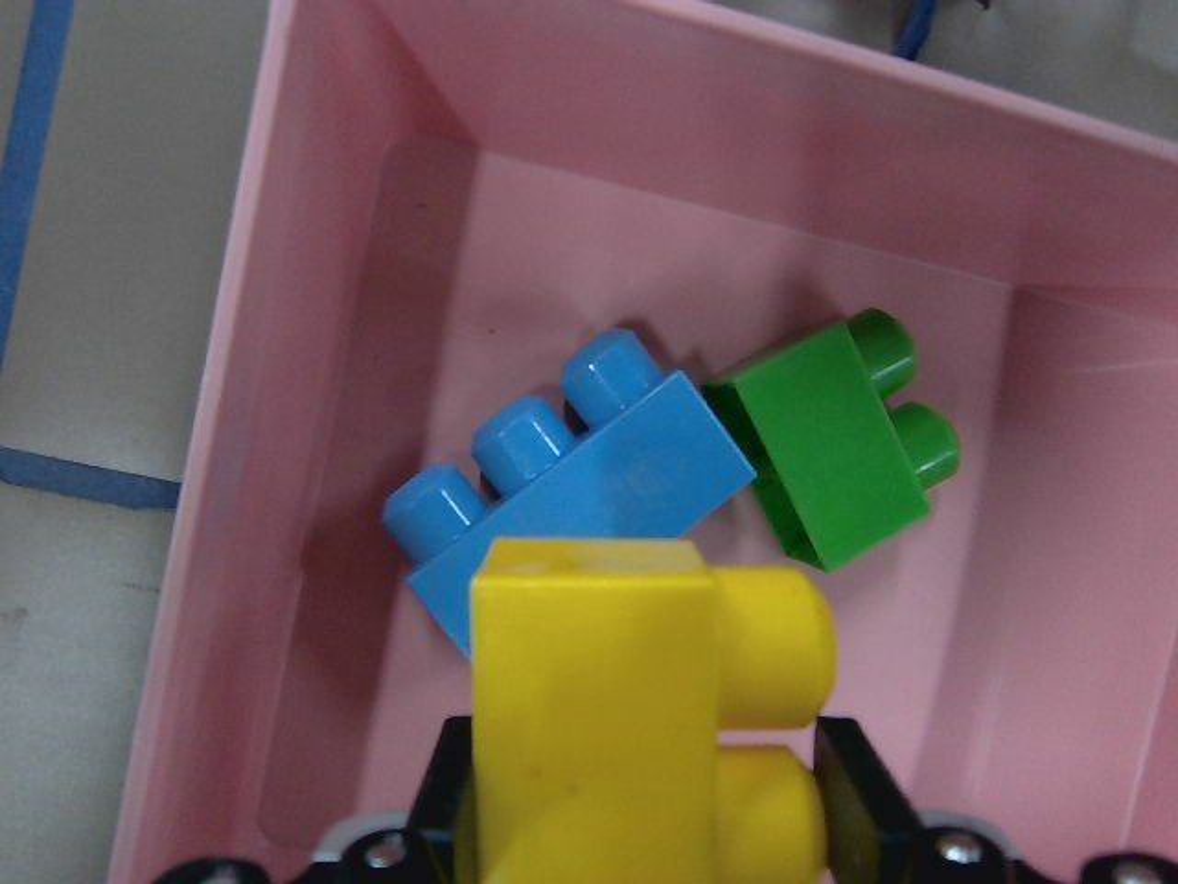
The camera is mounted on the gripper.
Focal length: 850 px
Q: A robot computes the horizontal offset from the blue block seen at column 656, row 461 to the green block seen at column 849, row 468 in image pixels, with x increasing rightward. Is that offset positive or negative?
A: positive
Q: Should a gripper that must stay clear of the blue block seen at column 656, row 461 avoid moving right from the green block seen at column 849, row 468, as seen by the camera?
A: no
